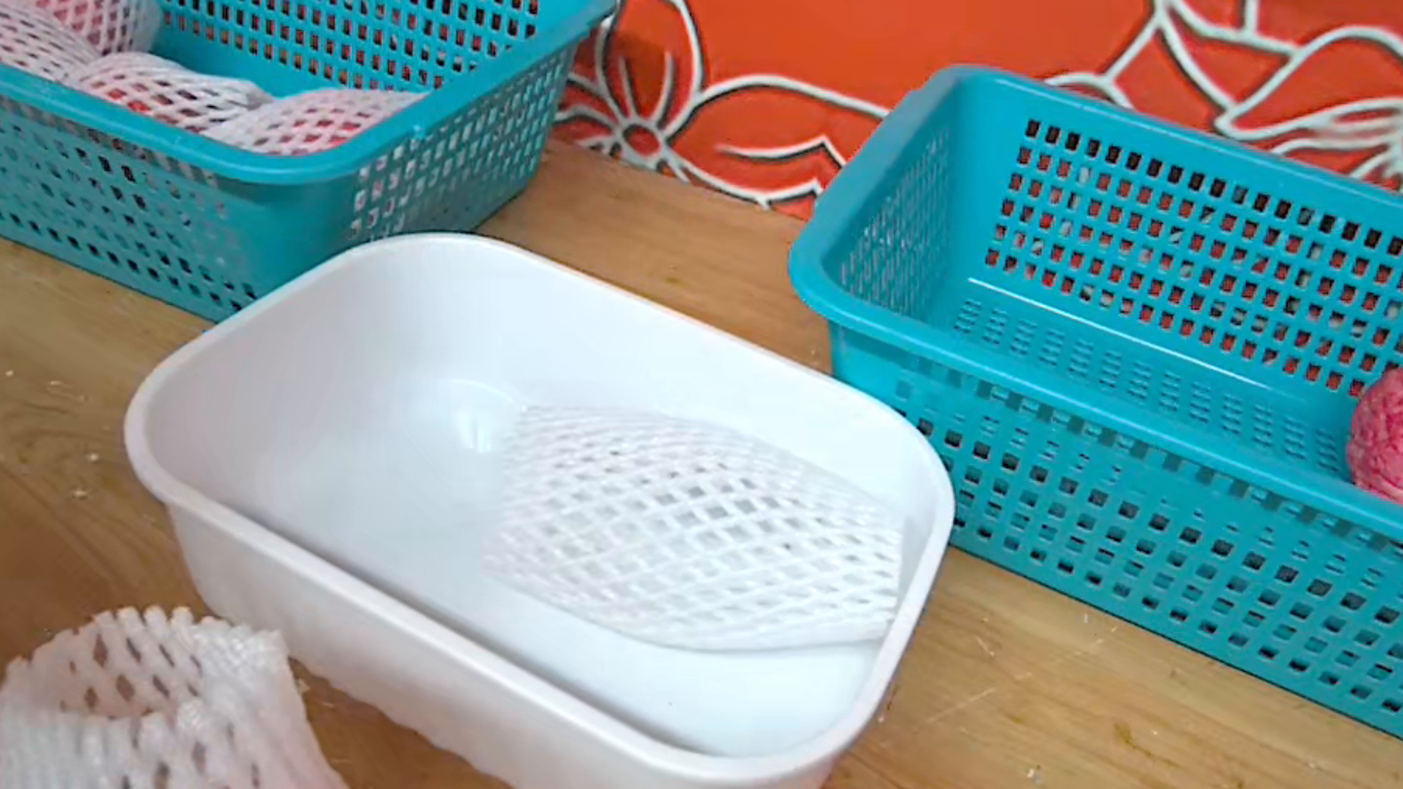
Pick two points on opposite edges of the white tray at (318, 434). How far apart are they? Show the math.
Actual span: about 16.6 cm
Edges: (408, 725), (650, 302)
Apparent span = sqrt((650 - 408)^2 + (725 - 302)^2) = 487 px
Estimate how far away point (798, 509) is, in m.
0.339
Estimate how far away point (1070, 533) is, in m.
0.385
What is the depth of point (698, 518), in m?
0.353
